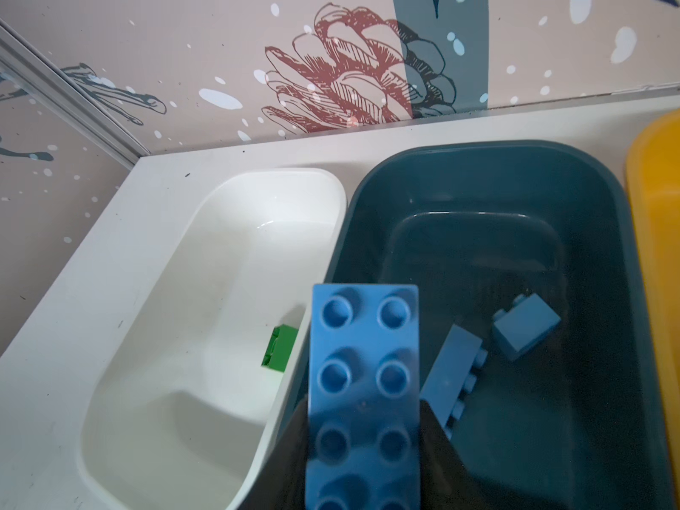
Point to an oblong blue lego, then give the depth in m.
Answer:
[365, 388], 0.079 m

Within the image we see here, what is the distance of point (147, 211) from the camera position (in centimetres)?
46.1

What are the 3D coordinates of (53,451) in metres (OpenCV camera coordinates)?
(-0.282, 0.183, 0.311)

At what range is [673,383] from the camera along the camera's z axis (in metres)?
0.104

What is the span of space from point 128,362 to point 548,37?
1.499 feet

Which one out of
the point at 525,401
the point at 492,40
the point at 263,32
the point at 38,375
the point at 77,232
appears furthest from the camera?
the point at 77,232

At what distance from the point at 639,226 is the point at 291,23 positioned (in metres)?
0.358

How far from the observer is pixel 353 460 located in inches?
3.02

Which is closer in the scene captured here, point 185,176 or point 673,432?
point 673,432

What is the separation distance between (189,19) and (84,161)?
35.3 centimetres

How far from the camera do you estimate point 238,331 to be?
0.930 feet

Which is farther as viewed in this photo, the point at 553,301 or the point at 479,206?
the point at 479,206

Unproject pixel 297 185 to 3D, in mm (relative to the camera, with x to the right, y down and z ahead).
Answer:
(-38, -62, 273)

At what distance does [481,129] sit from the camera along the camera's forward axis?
0.282 m

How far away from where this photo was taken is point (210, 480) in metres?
0.231

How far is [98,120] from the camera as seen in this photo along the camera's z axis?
1.765 feet

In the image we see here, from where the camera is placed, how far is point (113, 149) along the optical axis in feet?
1.879

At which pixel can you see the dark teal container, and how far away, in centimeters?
(575, 398), 15.6 centimeters
